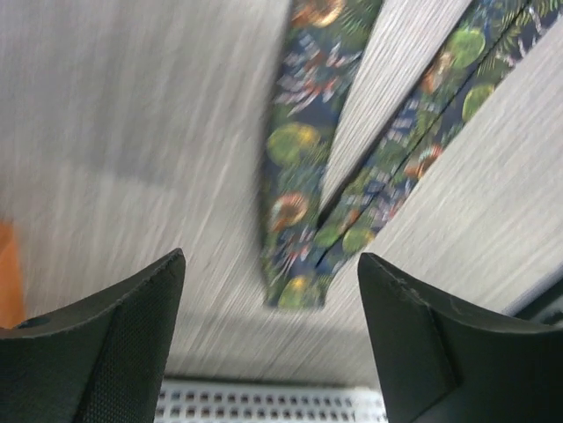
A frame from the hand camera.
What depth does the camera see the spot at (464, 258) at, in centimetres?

23.8 centimetres

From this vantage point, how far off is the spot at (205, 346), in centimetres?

25.5 centimetres

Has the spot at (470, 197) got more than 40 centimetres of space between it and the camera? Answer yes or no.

no

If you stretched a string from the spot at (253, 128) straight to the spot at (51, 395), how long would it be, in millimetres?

125 millimetres

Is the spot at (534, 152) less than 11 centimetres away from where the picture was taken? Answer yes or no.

no

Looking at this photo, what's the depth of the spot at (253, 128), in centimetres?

16.0 centimetres

